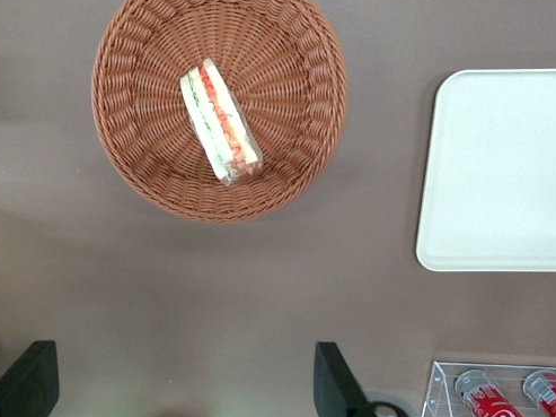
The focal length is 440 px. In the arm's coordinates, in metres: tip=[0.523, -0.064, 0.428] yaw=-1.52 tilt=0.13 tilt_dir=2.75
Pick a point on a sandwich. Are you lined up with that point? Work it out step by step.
Sandwich: pixel (220, 124)
Where the gripper would land: (224, 177)
Offset right in the picture: about -0.007 m
Offset up in the picture: about 0.049 m
Picture right, in the arm's axes = (cos(yaw), sin(yaw)) = (cos(-1.52), sin(-1.52)) = (0.051, -0.999)
Picture up, in the arm's axes = (-sin(yaw), cos(yaw)) = (0.999, 0.051)
Move = offset right * picture right + offset up * picture up = -0.007 * (0.051, -0.999) + 0.049 * (0.999, 0.051) = (0.049, 0.009) m
New position = tip + move = (0.523, -0.064) + (0.049, 0.009) = (0.572, -0.055) m
Length of the move = sqrt(0.049^2 + 0.009^2) = 0.050 m
Lined up (within 0.02 m)? 0.050 >= 0.02, so no
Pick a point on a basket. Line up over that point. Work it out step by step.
Basket: pixel (129, 67)
Where the gripper would land: (224, 177)
Offset right in the picture: about -0.121 m
Offset up in the picture: about 0.112 m
Picture right, in the arm's axes = (cos(yaw), sin(yaw)) = (cos(-1.52), sin(-1.52)) = (0.051, -0.999)
Picture up, in the arm's axes = (-sin(yaw), cos(yaw)) = (0.999, 0.051)
Move = offset right * picture right + offset up * picture up = -0.121 * (0.051, -0.999) + 0.112 * (0.999, 0.051) = (0.106, 0.127) m
New position = tip + move = (0.523, -0.064) + (0.106, 0.127) = (0.629, 0.063) m
Length of the move = sqrt(0.106^2 + 0.127^2) = 0.165 m
Already lined up (within 0.02 m)? 0.165 >= 0.02, so no
